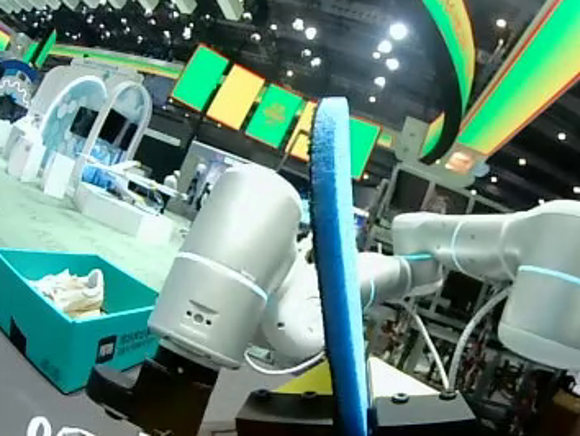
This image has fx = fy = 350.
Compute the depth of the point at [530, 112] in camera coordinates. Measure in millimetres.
approx. 4189 millimetres
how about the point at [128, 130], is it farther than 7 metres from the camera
no
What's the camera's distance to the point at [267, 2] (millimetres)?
approx. 5413 millimetres
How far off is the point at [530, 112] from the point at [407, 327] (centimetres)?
approx. 421.2 centimetres
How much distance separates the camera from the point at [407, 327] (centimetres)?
approx. 217.0 centimetres
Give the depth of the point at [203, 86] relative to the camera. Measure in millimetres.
approx. 6782 millimetres
